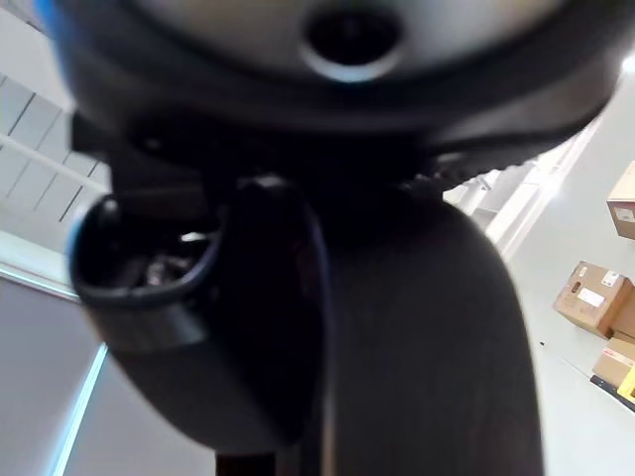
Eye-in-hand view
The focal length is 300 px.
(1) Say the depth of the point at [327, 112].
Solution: Maybe 0.050 m.
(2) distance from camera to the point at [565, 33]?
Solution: The point at [565, 33] sits about 0.047 m away.
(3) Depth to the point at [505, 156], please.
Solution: Estimated at 0.061 m.
